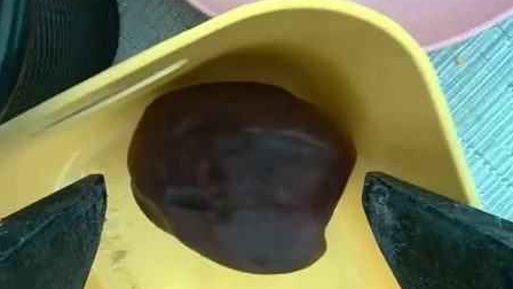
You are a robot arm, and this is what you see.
<question>So how far away from us is the small dark-red fruit @ (x=242, y=174) in this picture? Use cm. A rough figure will do.</question>
<answer>Approximately 11 cm.</answer>
<question>Am I right that the small dark-red fruit @ (x=242, y=174) is wider than 3 cm?</question>
<answer>yes</answer>
